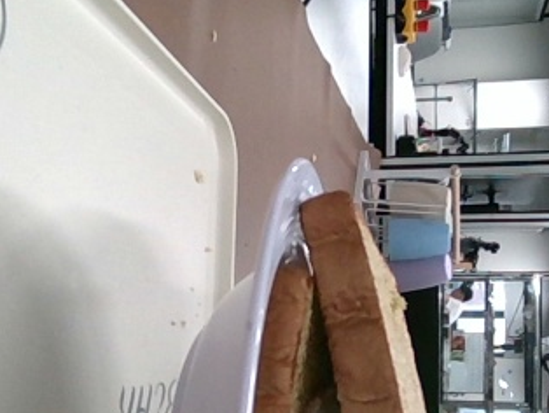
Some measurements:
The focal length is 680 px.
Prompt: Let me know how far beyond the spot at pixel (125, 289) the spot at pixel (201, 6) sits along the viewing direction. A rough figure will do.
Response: 13 cm

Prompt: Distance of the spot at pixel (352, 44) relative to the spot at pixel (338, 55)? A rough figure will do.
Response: 16 cm

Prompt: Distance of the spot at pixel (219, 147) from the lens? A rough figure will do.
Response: 48 cm

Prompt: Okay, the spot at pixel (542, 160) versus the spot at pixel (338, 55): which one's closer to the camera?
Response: the spot at pixel (338, 55)

